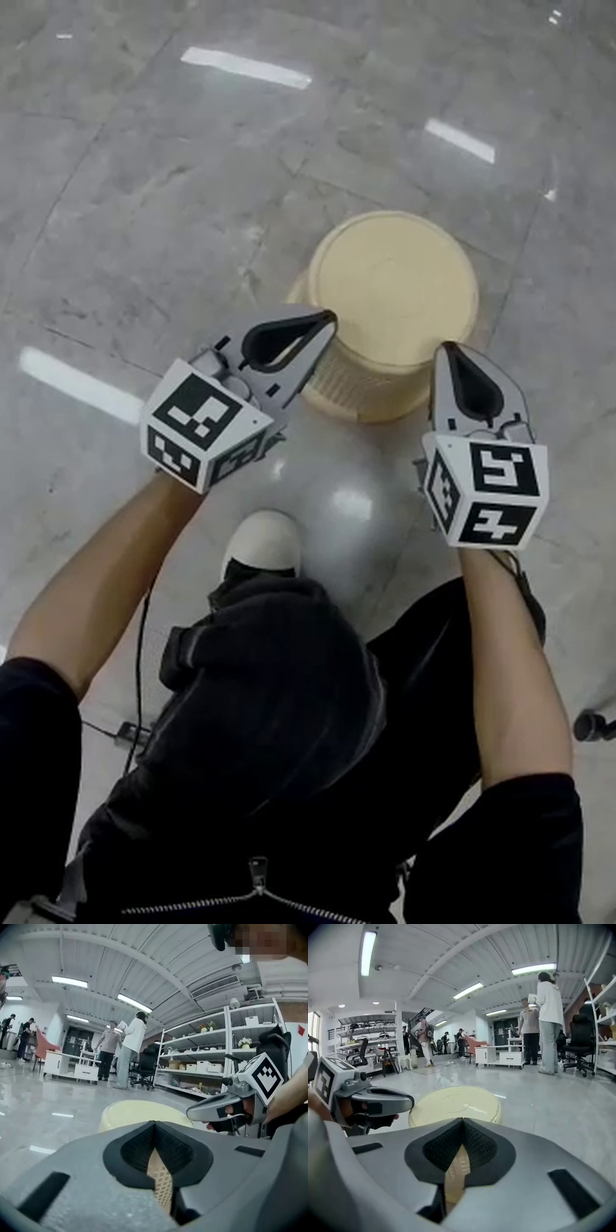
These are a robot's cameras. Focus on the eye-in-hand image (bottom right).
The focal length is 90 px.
how much behind the surface at (396, 1102) is the surface at (517, 1000)
(in feet) Around 10.1 feet, I think.
The surface at (401, 1021) is how far from the camera in feet? That's 8.7 feet.
The surface at (505, 1053) — depth in feet? Looks like 5.1 feet.
Is the surface at (421, 997) more distant from the camera than 5.7 feet? Answer yes or no. yes
